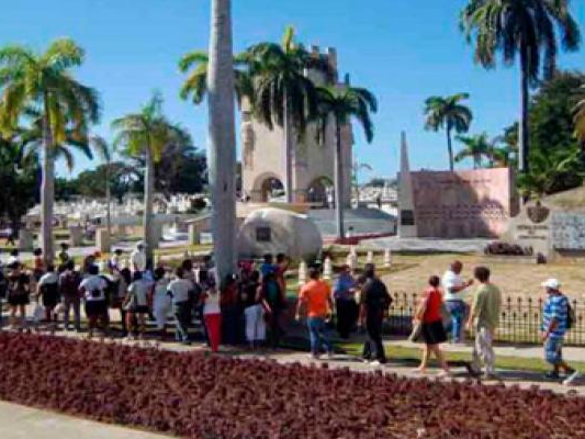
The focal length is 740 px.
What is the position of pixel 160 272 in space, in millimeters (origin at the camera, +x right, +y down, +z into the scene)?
(-2436, 988, 13906)

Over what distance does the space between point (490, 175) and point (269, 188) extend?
113 ft

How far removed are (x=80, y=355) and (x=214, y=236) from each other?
154 inches

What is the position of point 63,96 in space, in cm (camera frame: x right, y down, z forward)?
(-758, -409, 2503)

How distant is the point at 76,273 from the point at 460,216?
1155 inches

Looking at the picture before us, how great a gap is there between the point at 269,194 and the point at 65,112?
162ft

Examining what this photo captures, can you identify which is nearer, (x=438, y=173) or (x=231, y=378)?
(x=231, y=378)

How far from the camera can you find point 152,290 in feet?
46.5

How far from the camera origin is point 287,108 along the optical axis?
1496 inches

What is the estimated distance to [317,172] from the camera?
213 feet

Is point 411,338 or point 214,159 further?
point 214,159

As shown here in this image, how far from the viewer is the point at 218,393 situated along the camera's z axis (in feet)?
29.5

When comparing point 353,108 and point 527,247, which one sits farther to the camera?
point 353,108

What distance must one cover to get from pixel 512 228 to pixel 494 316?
19.7 metres

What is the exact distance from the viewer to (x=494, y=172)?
4021 centimetres

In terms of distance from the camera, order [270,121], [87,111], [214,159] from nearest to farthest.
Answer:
1. [214,159]
2. [87,111]
3. [270,121]

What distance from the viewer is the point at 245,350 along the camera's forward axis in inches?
499

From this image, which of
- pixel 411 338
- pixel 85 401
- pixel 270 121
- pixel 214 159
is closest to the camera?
pixel 85 401

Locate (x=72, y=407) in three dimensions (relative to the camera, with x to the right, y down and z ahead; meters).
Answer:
(-2.68, 2.30, 9.24)

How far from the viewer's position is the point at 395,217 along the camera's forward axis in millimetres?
60204

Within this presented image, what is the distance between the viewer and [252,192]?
213ft

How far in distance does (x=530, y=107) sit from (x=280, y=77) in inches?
1462

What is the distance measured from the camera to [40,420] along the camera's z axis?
8.89 meters
